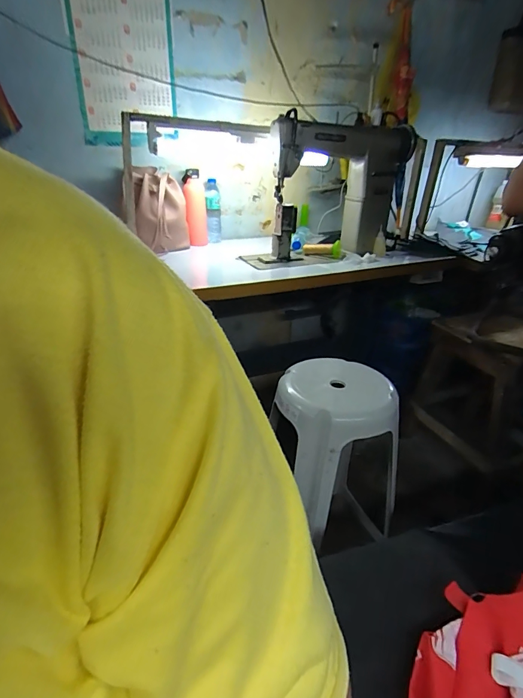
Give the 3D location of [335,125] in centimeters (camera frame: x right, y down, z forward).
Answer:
(22.1, -66.8, 115.9)

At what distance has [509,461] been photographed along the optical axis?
121.1cm

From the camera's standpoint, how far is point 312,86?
61.70 inches

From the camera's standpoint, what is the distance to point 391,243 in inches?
57.66

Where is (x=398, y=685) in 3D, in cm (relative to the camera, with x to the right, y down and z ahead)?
(15.2, 37.2, 43.0)

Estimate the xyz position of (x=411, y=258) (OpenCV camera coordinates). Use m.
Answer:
(0.517, -0.311, 1.338)

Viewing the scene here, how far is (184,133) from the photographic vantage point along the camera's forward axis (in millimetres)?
1240

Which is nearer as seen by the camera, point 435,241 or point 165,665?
point 165,665

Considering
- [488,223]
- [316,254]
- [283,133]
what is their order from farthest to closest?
[488,223] > [316,254] > [283,133]

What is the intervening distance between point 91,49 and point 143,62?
160mm

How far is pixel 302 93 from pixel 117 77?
70.3 centimetres

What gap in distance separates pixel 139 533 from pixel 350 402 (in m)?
0.80

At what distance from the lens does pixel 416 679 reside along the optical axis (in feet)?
1.32

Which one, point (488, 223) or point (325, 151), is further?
point (488, 223)

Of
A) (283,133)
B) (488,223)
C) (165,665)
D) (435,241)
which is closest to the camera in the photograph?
(165,665)

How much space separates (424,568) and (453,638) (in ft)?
0.36

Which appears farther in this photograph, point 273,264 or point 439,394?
point 439,394

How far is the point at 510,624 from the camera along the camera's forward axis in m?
0.44

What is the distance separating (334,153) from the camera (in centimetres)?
121.0

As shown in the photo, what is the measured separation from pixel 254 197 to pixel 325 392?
1.00m

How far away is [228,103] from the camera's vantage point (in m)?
1.24

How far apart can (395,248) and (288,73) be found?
820 mm

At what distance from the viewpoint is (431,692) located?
385mm
